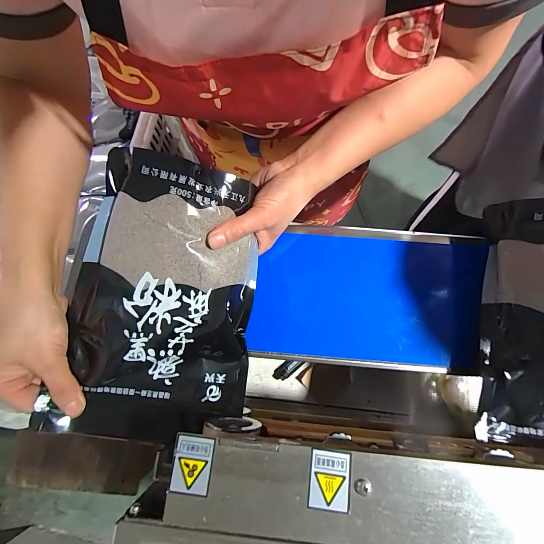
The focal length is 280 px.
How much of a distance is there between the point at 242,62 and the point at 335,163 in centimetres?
14.0

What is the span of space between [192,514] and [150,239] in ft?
0.655

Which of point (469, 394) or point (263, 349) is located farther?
point (469, 394)

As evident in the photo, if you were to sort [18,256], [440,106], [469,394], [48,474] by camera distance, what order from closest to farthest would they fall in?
[18,256]
[440,106]
[469,394]
[48,474]

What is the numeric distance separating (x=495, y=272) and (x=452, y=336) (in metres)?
0.077

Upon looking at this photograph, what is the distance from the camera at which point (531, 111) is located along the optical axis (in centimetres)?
43.8

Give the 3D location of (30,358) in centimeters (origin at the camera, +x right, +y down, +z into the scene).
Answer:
(-18.9, 6.7, 22.3)

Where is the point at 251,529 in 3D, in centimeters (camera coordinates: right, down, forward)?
(-1.3, 16.3, 18.0)

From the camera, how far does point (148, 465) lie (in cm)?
63.9

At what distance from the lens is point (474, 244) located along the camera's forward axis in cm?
29.6

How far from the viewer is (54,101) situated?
268 mm

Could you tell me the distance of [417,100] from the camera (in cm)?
27.4

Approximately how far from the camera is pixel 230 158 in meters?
0.426

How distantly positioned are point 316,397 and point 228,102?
16.02 inches

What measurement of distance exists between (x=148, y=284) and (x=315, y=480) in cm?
19.4

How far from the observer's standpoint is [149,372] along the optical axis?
269 mm

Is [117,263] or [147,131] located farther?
[147,131]

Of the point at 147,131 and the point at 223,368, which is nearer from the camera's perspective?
the point at 223,368

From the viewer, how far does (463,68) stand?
0.859 ft

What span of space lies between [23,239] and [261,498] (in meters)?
0.267

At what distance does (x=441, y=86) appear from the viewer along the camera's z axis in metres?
0.271

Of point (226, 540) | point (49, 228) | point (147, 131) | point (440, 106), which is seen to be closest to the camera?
point (226, 540)

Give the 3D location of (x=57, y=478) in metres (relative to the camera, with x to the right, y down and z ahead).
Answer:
(-0.446, 0.429, 0.591)
